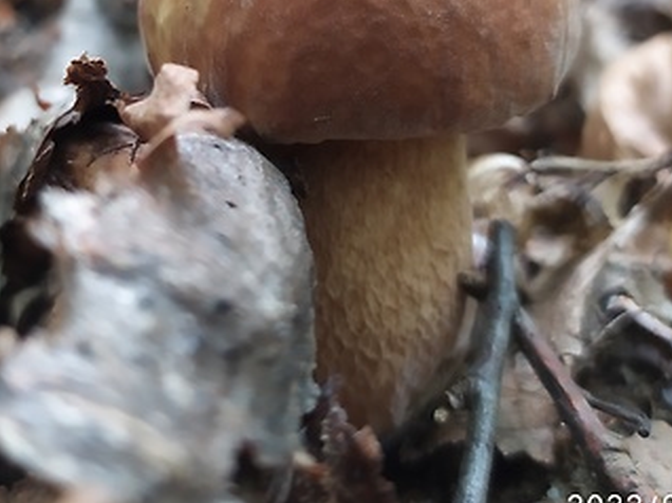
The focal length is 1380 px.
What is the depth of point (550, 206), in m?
0.250
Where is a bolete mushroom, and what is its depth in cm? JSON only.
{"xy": [368, 62], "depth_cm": 18.6}
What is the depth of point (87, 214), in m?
0.159
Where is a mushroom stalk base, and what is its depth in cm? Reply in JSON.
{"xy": [387, 267], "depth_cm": 21.3}
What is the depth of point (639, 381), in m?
0.216
